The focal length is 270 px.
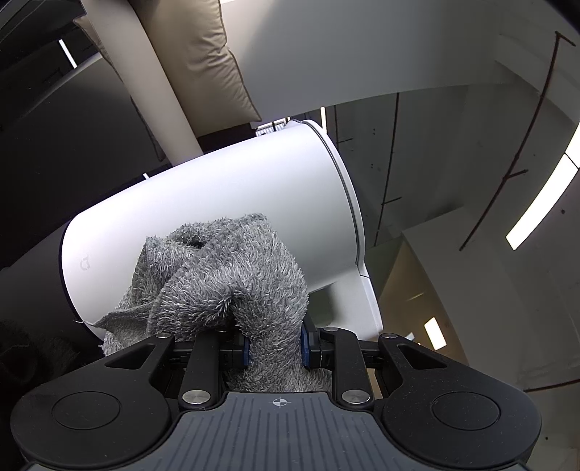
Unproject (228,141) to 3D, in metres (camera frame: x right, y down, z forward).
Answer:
(-0.345, -0.761, 1.683)

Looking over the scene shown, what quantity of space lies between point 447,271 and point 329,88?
3010 millimetres

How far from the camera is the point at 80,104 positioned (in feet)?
3.91

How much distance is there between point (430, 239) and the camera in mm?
3665

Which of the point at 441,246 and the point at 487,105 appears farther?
the point at 441,246

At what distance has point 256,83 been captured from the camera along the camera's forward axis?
158.5 centimetres

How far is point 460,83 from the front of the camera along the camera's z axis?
1.93 metres

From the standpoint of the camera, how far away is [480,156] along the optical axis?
9.511ft

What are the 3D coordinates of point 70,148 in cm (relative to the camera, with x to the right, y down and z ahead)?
(-150.3, -76.9, 139.4)

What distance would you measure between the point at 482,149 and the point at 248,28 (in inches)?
135.29

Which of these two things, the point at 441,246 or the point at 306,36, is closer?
the point at 306,36

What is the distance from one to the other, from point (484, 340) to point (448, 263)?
4.119 ft

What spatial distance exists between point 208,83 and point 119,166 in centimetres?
104.3

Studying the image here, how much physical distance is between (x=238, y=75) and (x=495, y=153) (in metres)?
3.48

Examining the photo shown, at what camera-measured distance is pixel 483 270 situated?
314.5cm

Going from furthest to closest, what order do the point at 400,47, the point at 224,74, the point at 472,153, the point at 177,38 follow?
the point at 472,153, the point at 400,47, the point at 224,74, the point at 177,38

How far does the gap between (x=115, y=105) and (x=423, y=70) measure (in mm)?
2514

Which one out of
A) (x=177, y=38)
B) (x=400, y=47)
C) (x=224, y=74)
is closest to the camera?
(x=177, y=38)

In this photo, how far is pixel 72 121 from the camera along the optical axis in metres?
1.25

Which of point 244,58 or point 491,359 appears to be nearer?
point 244,58

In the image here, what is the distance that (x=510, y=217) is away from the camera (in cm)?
269.1

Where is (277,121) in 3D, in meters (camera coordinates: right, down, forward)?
(-0.019, -1.028, 1.896)

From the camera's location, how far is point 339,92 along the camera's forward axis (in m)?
1.82
